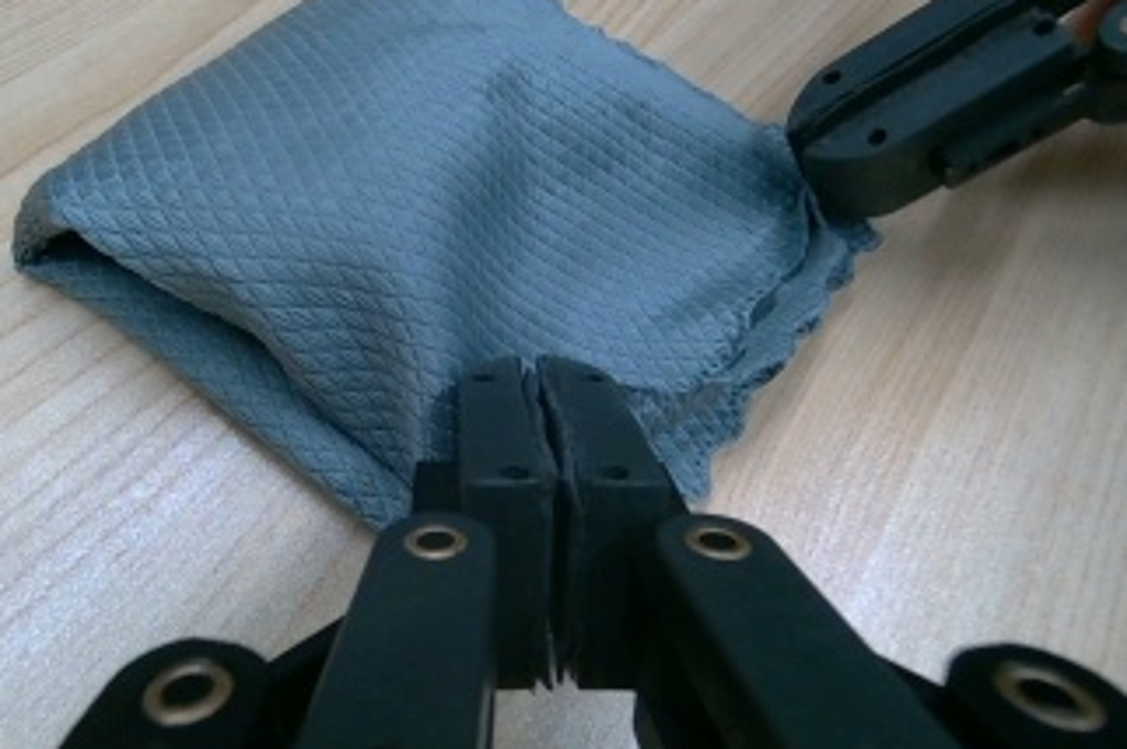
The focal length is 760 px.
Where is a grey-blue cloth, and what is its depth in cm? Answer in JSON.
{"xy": [432, 190], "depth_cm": 10.1}
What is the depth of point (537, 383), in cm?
10.0
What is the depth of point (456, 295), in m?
0.10
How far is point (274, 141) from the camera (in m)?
0.10
